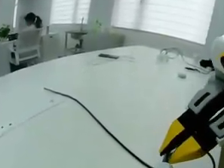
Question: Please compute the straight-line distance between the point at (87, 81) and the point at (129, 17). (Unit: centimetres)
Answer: 237

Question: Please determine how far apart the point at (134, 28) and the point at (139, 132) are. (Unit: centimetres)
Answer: 260

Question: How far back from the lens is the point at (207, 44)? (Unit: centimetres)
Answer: 193

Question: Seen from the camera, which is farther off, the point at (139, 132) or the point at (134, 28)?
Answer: point at (134, 28)

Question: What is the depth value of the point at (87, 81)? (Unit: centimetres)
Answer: 81

